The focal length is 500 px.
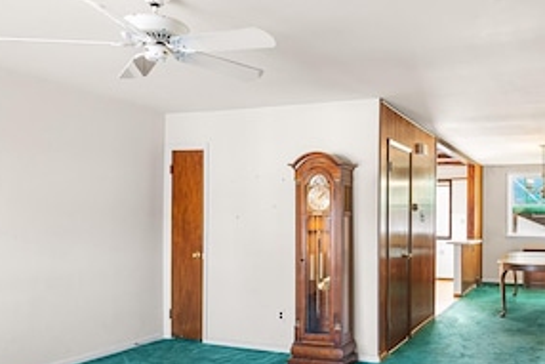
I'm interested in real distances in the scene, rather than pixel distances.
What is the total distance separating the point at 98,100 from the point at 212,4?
8.87ft

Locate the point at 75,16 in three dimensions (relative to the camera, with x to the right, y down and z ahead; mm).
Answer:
(-1004, -876, 3221)

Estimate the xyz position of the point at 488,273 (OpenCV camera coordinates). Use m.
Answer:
(4.19, 1.76, 8.93)

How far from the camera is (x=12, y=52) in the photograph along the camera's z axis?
162 inches

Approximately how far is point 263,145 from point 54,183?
1813mm

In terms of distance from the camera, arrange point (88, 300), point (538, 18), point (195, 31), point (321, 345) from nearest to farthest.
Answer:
point (538, 18)
point (195, 31)
point (321, 345)
point (88, 300)

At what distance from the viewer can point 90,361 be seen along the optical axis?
194 inches

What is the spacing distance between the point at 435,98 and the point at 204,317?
3233mm

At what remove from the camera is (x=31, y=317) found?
4.63 metres

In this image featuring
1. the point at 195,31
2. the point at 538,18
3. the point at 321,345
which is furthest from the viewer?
the point at 321,345

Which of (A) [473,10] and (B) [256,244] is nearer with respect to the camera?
(A) [473,10]

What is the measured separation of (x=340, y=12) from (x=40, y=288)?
11.4 ft

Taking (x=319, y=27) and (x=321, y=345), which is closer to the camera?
(x=319, y=27)

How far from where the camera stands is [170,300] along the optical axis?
18.8ft

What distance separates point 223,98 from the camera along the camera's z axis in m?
4.97

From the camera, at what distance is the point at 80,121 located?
513 cm

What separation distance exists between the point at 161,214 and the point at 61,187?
112 cm

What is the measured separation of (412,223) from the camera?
17.6 ft

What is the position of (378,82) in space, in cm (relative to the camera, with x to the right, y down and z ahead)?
(89, -80, 410)

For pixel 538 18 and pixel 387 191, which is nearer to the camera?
pixel 538 18

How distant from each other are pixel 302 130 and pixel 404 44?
195 cm

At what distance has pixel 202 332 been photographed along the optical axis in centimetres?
545

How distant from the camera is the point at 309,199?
15.0 ft
